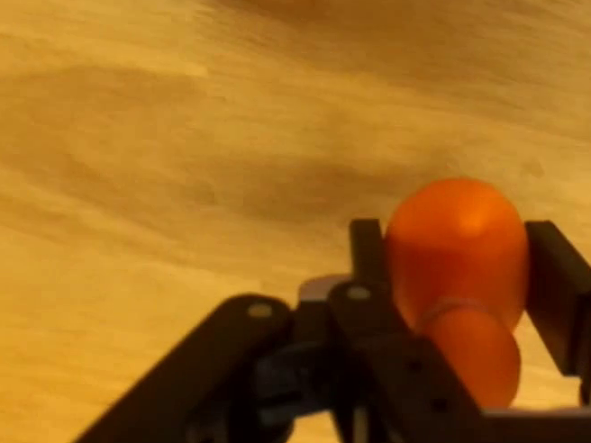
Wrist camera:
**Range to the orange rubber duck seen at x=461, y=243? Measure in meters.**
0.154 m

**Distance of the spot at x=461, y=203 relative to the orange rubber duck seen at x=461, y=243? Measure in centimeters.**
1.1 cm

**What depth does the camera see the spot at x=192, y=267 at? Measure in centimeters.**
25.5 cm

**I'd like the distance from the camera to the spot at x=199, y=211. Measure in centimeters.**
24.4 cm

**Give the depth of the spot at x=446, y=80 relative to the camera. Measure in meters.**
0.215 m

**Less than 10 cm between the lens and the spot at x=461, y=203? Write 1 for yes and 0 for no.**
0

